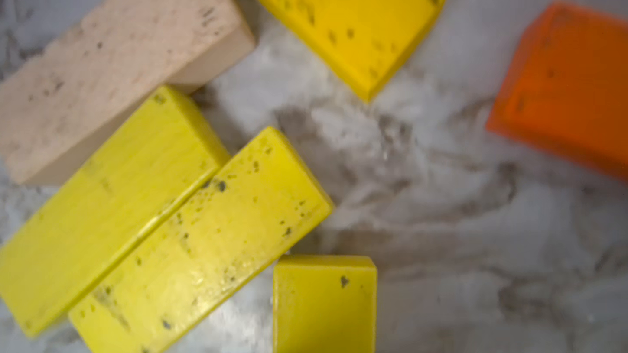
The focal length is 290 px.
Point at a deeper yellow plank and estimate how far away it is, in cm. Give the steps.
Position in the image: (163, 153)
Edge pixels: (71, 178), (135, 245)
Size in the image = sqrt((135 - 71)^2 + (245 - 178)^2) = 93 px
Actual size ≈ 2.9 cm
Distance = focal length * actual size / size in the image = 290 * 2.9 / 93 = 9.0 cm
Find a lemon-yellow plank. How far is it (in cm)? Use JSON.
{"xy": [325, 287], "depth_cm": 7.7}
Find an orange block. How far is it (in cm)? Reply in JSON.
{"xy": [623, 98], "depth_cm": 7.1}
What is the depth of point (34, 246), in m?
0.095
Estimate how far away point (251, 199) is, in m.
0.084
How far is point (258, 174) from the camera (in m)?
0.083
